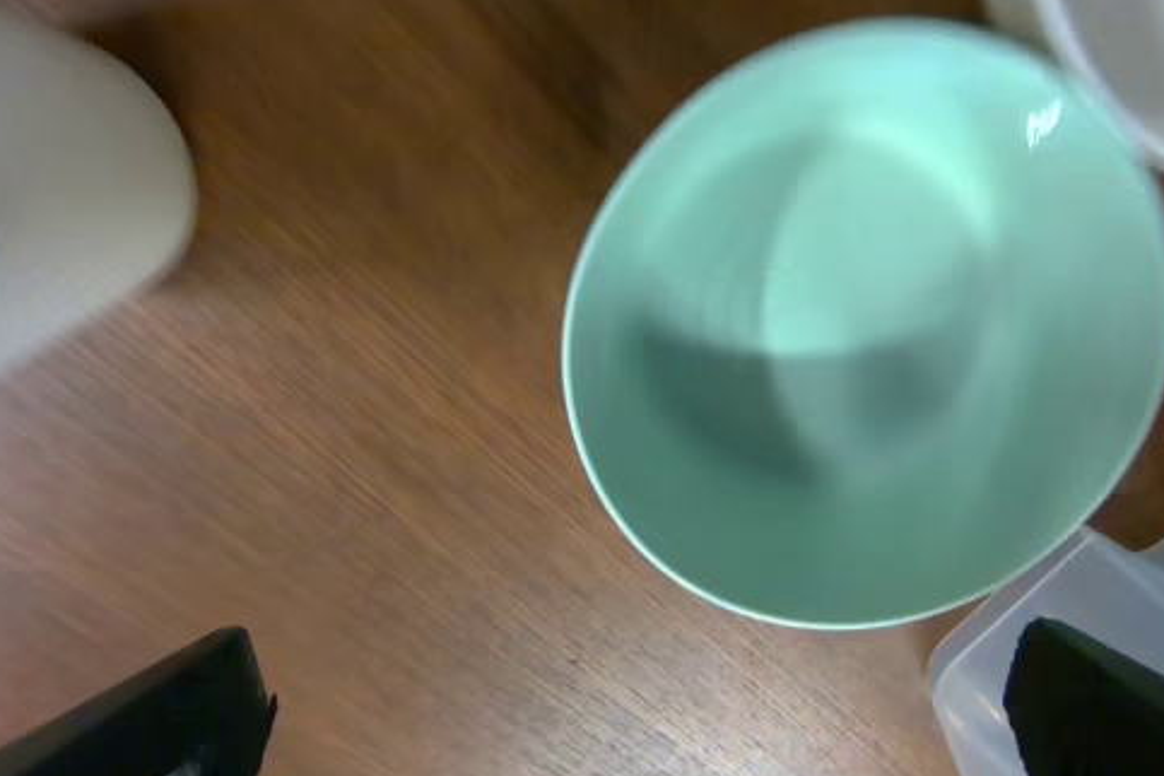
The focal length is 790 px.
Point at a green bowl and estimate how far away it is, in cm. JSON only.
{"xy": [871, 326], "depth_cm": 19.8}
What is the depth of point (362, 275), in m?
0.190
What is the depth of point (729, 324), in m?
0.197
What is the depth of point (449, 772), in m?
0.235
